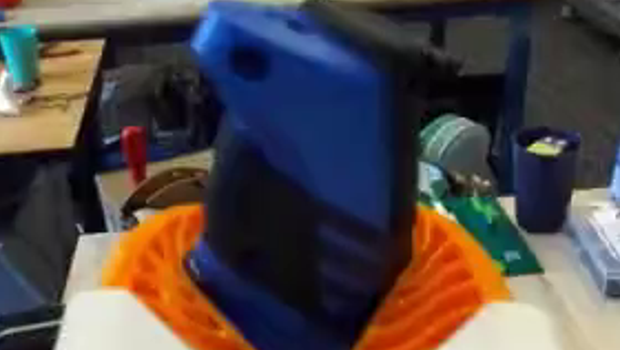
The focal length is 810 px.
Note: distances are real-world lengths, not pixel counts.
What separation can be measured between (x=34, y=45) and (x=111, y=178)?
58.7 cm

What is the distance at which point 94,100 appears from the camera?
172.0 cm

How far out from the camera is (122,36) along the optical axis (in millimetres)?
2166

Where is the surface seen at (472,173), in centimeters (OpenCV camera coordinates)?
(24.8, -0.2, 124.4)

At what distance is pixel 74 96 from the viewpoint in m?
1.658

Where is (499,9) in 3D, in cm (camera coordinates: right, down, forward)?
(53.7, -46.9, 232.0)

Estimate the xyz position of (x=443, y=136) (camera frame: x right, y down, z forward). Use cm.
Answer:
(19.9, -5.8, 121.5)

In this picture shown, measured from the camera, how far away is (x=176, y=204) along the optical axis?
116.8 cm

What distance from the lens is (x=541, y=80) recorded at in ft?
12.054

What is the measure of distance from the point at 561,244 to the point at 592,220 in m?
0.042

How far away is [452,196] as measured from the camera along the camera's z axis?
1.057 m

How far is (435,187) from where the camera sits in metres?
1.064

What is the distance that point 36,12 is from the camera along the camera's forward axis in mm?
2231

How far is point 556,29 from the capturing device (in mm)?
4319
